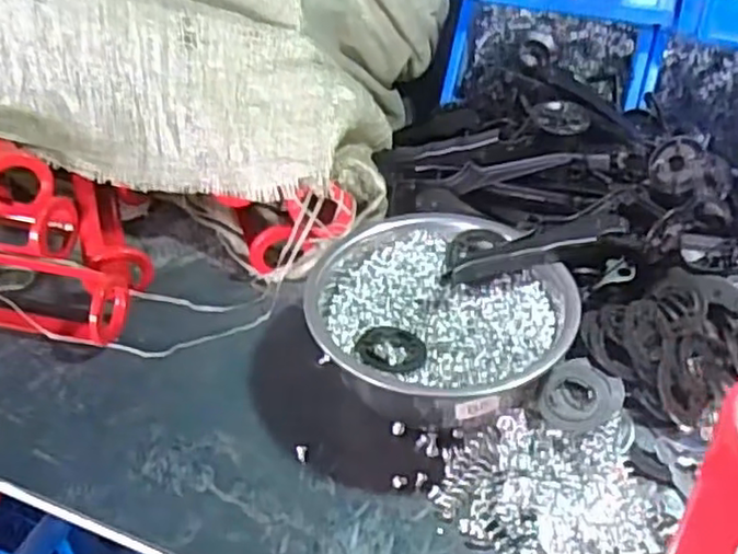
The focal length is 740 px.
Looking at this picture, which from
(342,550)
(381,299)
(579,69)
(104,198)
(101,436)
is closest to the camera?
(342,550)

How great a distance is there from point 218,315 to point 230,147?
0.14m

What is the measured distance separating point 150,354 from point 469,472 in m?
0.25

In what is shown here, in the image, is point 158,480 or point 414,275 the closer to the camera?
point 158,480

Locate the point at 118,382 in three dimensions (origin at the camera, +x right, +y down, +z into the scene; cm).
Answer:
(-18.1, 7.6, 53.3)

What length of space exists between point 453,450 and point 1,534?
16.58 inches

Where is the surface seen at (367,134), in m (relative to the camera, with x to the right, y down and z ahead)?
(-0.001, -0.120, 0.622)

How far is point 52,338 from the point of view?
1.837 feet

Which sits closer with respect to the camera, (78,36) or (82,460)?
(82,460)

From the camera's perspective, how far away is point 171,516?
45.9cm

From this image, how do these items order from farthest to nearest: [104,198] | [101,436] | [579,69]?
1. [579,69]
2. [104,198]
3. [101,436]

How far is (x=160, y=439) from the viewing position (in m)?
0.50

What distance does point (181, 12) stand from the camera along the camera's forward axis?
59.3cm

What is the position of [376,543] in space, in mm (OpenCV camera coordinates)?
(4, 164, 453)

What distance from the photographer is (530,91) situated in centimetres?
65.6

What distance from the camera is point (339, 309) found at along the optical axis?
1.775ft

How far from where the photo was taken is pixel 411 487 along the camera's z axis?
0.48 metres

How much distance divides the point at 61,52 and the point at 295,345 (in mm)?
306

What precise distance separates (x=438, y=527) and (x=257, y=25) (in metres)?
0.41

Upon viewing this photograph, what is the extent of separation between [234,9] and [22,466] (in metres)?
0.40

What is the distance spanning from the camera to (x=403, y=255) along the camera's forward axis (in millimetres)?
576

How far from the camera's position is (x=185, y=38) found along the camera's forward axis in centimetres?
59.7
